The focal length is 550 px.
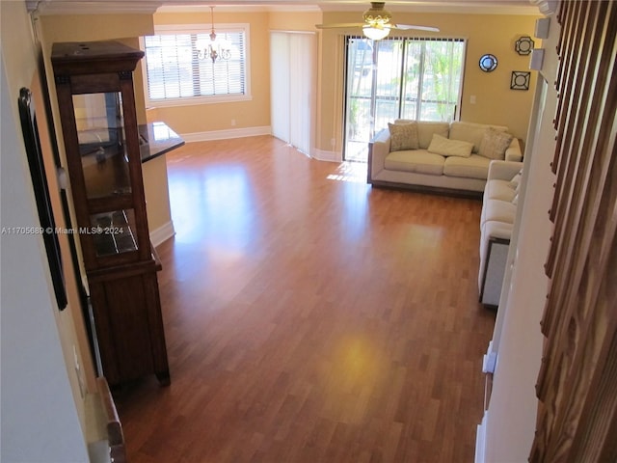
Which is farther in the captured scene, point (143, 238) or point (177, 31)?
point (177, 31)

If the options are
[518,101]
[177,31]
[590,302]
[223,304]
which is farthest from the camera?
[177,31]

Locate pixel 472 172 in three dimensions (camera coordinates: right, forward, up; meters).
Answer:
(2.17, 7.32, 0.78)

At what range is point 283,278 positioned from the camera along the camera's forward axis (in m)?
5.35

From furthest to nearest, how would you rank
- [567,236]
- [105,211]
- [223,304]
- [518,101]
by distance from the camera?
[518,101] → [223,304] → [105,211] → [567,236]

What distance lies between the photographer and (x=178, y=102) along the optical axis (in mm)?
9898

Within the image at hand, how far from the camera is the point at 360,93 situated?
8758 mm

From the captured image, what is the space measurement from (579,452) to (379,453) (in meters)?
2.70

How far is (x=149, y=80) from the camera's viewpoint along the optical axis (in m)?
9.48

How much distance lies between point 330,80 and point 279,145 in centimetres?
177

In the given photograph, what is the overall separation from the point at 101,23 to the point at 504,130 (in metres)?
5.51

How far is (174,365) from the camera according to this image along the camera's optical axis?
408 centimetres

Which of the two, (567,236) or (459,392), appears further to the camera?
(459,392)

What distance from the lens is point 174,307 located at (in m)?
4.83

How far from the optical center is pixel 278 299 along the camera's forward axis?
4969 millimetres

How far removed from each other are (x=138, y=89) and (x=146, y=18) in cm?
76

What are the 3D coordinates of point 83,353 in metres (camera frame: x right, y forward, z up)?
(-1.17, 2.87, -0.63)

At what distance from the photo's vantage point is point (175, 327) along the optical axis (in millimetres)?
4535

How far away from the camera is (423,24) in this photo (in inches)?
313

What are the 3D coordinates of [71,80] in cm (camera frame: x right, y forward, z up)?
(-128, 298, 81)

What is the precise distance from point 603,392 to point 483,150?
286 inches

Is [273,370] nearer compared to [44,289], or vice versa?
[44,289]

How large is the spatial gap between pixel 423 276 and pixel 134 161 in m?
3.14
